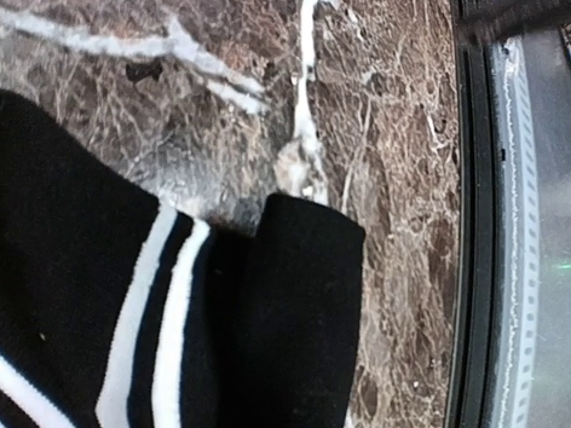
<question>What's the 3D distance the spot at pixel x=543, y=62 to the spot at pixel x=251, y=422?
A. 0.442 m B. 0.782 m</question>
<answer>A</answer>
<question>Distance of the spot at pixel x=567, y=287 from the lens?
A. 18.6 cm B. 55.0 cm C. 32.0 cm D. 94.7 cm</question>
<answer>C</answer>
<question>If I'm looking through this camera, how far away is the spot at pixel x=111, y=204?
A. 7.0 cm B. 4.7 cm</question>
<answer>A</answer>
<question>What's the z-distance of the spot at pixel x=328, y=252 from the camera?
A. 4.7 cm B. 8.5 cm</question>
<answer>B</answer>
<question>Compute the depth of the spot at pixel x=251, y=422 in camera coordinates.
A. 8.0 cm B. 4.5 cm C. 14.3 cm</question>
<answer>A</answer>
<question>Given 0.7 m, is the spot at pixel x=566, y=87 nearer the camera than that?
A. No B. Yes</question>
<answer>B</answer>
